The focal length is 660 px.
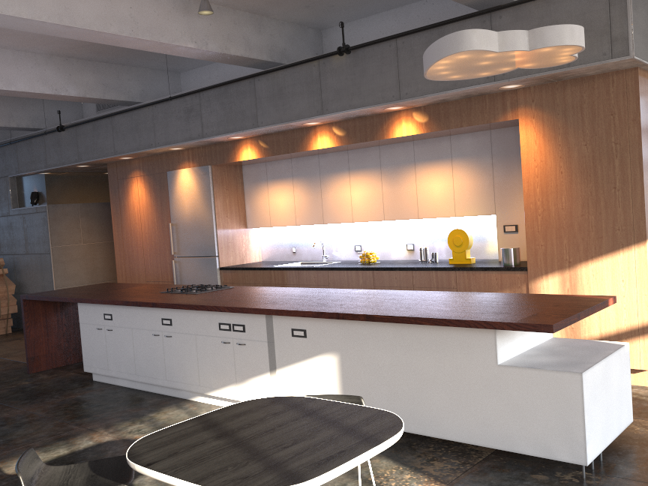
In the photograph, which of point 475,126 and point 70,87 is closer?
point 475,126

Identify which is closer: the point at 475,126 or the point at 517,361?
the point at 517,361

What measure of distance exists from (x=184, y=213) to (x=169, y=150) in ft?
2.98

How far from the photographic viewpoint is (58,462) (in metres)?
4.99

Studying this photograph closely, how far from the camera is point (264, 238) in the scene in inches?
380

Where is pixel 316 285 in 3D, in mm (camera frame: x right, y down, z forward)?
(-93, 510, 8014)

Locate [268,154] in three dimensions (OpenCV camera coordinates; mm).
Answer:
(-699, -1114, 8358)

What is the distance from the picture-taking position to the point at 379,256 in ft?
27.3

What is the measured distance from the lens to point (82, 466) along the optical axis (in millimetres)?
2844

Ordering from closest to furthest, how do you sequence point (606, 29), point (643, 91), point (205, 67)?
point (606, 29)
point (643, 91)
point (205, 67)

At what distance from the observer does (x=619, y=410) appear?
430 centimetres

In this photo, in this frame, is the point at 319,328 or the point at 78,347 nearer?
the point at 319,328

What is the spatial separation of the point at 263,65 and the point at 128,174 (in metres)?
3.58

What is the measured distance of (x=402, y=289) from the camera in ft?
23.5

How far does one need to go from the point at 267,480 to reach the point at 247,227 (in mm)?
7705

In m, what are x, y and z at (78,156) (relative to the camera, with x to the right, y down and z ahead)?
(-3.78, -1.33, 10.39)

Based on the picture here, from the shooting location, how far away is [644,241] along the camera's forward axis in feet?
18.0

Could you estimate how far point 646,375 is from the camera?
18.4 ft

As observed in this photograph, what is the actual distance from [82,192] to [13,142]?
138 centimetres

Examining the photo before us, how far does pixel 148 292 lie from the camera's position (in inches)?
287

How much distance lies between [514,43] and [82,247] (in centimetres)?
923

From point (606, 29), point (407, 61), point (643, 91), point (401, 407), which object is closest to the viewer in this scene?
point (401, 407)

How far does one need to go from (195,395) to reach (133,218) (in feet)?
15.6
